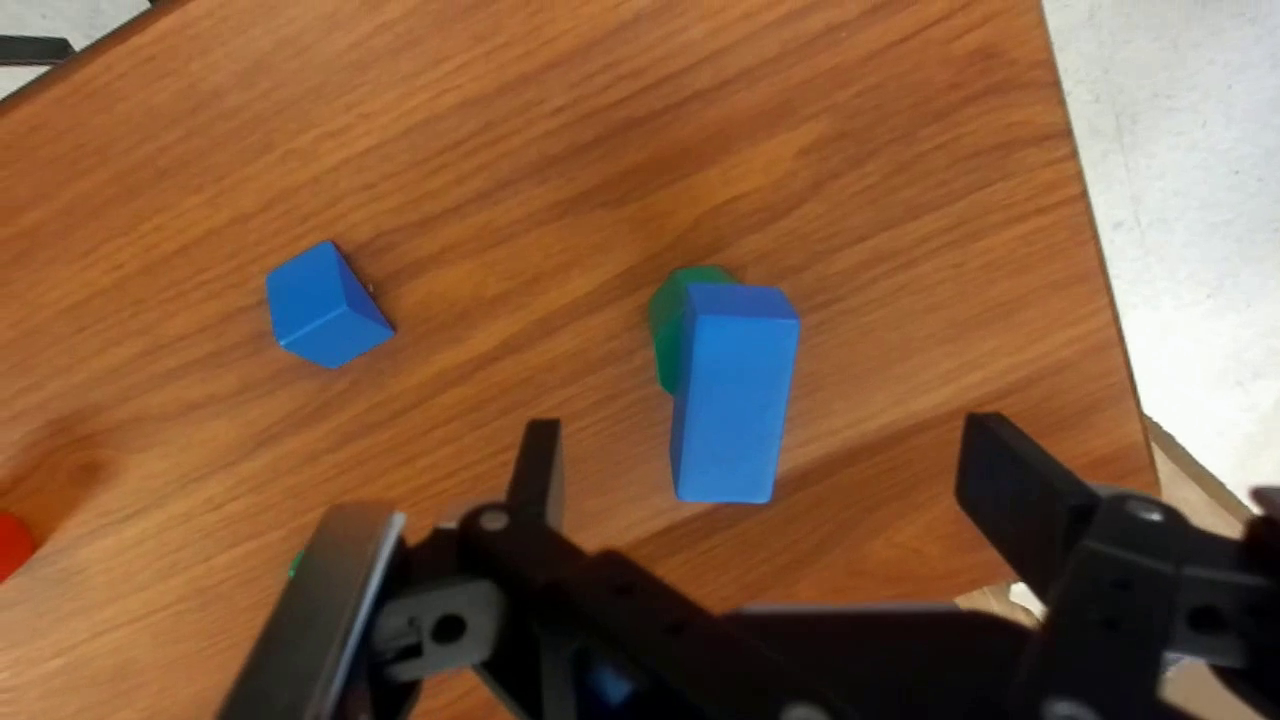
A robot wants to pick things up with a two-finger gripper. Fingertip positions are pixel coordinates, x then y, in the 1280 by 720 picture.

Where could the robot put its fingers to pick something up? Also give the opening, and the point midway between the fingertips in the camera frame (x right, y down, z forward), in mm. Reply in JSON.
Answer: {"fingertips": [[644, 365], [801, 373]], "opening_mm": 51, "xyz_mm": [27, 2, 235]}

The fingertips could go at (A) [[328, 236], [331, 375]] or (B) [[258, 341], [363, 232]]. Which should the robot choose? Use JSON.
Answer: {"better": "B", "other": "slips"}

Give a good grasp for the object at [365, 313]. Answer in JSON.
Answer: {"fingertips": [[270, 340], [391, 277]]}

